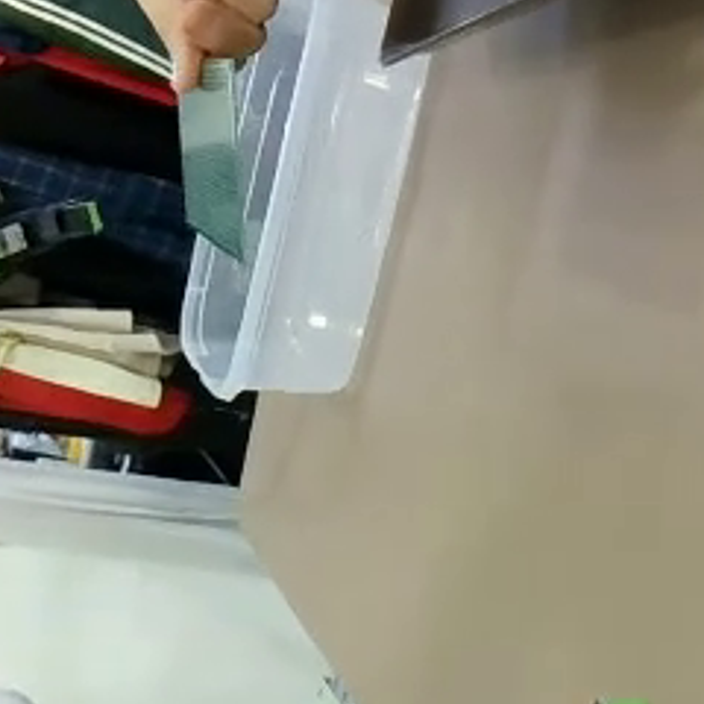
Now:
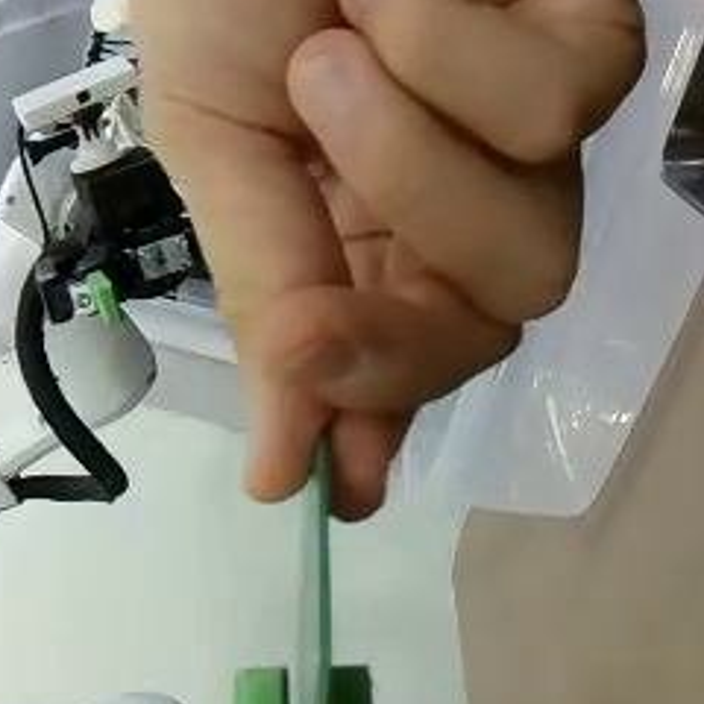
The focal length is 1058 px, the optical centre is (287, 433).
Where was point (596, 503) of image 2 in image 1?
[352, 378]
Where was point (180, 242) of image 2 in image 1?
[16, 229]
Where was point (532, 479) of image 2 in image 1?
[306, 356]
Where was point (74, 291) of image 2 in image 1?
out of view
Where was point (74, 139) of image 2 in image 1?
out of view
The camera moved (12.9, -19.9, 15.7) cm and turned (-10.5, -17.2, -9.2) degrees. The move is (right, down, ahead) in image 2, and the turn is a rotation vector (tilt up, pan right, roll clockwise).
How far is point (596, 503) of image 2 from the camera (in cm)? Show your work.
Match in image 1: (352, 378)
Lens distortion: too large to triangulate
Depth by eye ≈ 58.9 cm
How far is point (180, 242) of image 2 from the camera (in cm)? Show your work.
Match in image 1: (16, 229)
Lens distortion: too large to triangulate
Depth by eye ≈ 61.6 cm
